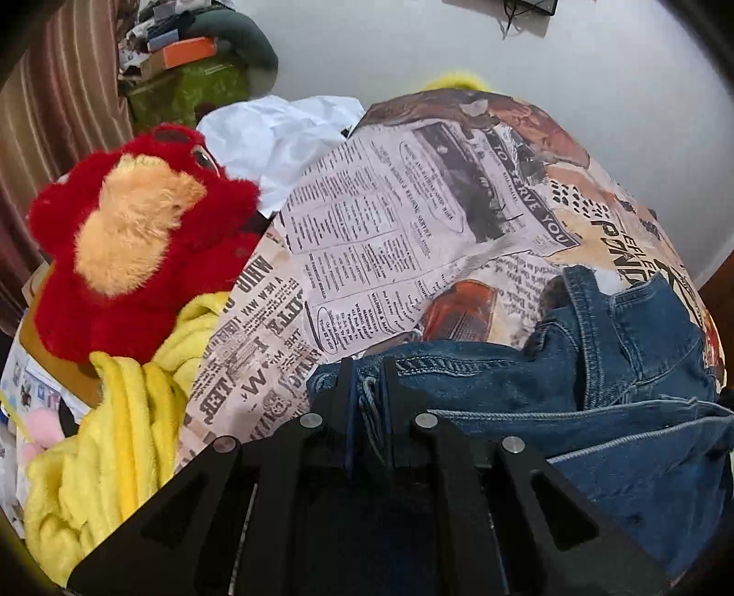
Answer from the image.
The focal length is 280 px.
- What's the z-distance of the red plush toy at column 138, row 239 from the camera? Reply in plain English.
- The z-distance from the camera to the red plush toy at column 138, row 239 is 183 millimeters.
- Tell me how far into the scene the newspaper-print bedspread at column 390, row 229 sits, measured from the camera. Reply in plain English.
- The camera sees the newspaper-print bedspread at column 390, row 229 at a depth of 245 millimeters.
- Distance of the point at column 239, row 233 relative to the denim jeans at column 574, row 390? Reply in plain English.
- The direct distance between the denim jeans at column 574, row 390 and the point at column 239, row 233 works out to 320 millimeters.
- How far from the camera would you say the denim jeans at column 574, row 390 is? Reply in plain English.
- Seen from the camera, the denim jeans at column 574, row 390 lies at a depth of 137 millimeters.
